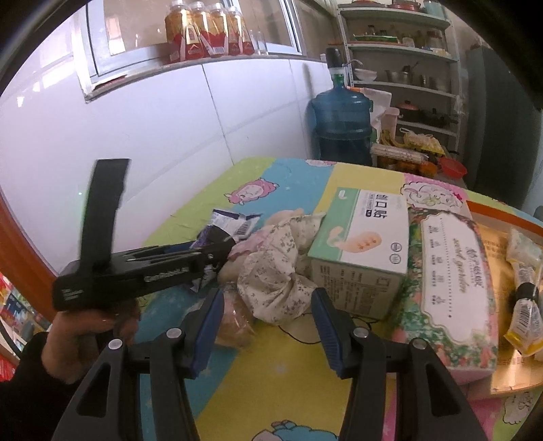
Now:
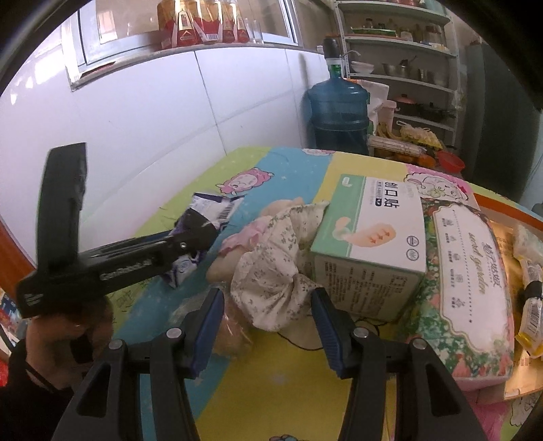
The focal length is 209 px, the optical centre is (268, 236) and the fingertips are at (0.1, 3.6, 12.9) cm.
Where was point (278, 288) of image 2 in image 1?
[278, 285]
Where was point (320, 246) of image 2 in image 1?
[316, 251]
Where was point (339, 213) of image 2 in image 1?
[333, 223]
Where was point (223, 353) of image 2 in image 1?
[230, 345]
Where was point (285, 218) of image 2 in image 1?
[285, 226]
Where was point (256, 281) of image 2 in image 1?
[258, 277]
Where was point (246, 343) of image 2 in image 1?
[251, 335]
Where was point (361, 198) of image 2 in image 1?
[354, 210]
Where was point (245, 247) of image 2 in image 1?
[252, 253]
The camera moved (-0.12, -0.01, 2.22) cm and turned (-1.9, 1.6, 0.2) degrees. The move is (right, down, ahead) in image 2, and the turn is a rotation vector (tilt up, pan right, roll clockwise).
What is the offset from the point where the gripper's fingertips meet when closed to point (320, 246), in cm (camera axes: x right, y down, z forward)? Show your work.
Match in image 1: (316, 251)
Lens distortion: small
Without the rotation = (316, 251) rotated by (1.9, -1.6, -0.2) degrees = (310, 244)
Disparity in x = 310 - 320 = -10 px
Pixels from centre = 310 - 268 = 42 px
Depth = (focal length * move right - pixels from centre * move ahead) / disparity = (209 * (-0.12) - 42 * 2.22) / (-10) = (-25.08 - 93.24) / (-10) = -118.32 / (-10) = 11.8 cm
Right of the camera = (x - centre x) * depth / focal length = (320 - 268) * 11.8 / 209 = 2.9 cm
Down from the camera = (y - centre y) * depth / focal length = (246 - 236) * 11.8 / 209 = 0.6 cm
Offset = (right, down, depth) - fingertips = (2.9, 0.6, 11.8) - (0.1, 3.6, 12.9) = (2.8, -3.0, -1.1) cm
Would closing now pinch that exact spot? no
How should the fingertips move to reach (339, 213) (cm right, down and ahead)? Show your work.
Match in image 1: (333, 223)
Lens distortion: small
Without the rotation = (333, 223) rotated by (1.9, -1.6, -0.2) degrees = (327, 216)
Disparity in x = 327 - 339 = -12 px
Pixels from centre = 327 - 268 = 59 px
Depth = (focal length * move right - pixels from centre * move ahead) / disparity = (209 * (-0.12) - 59 * 2.22) / (-12) = (-25.08 - 130.98) / (-12) = -156.06 / (-12) = 13.0 cm
Right of the camera ≈ 4.6 cm
Down from the camera ≈ -1.5 cm
Offset = (right, down, depth) - fingertips = (4.6, -1.5, 13.0) - (0.1, 3.6, 12.9) = (4.5, -5.1, 0.1) cm
Would closing now pinch that exact spot? no
